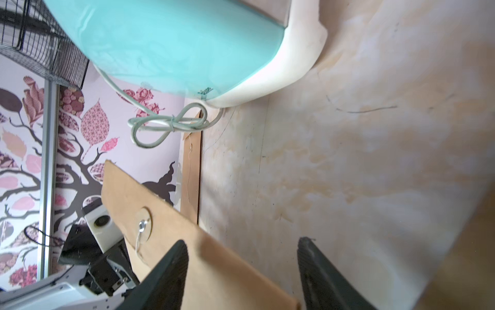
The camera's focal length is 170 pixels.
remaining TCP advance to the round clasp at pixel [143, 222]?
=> roughly 5 centimeters
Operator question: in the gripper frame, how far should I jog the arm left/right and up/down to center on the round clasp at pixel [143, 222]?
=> 9 centimeters to the left, then 4 centimeters down
